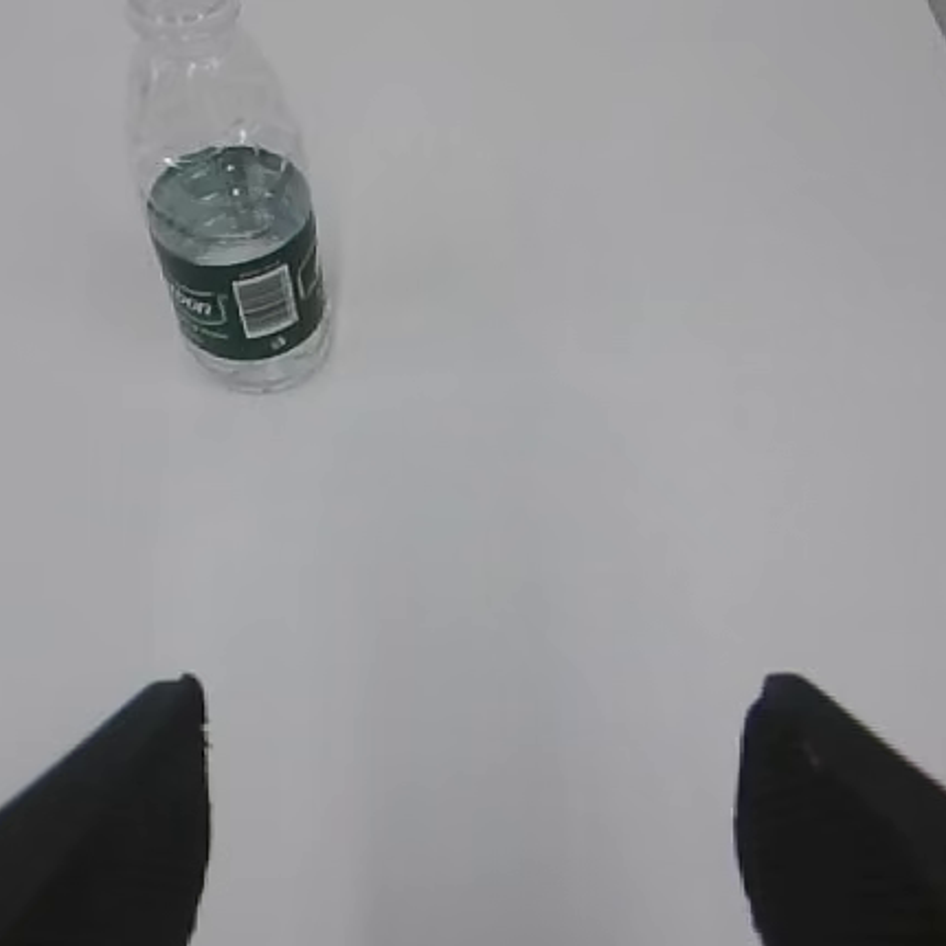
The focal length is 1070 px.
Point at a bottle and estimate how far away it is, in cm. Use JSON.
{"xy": [233, 209], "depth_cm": 35.8}
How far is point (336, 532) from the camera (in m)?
0.404
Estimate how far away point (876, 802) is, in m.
0.088
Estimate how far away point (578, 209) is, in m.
0.503
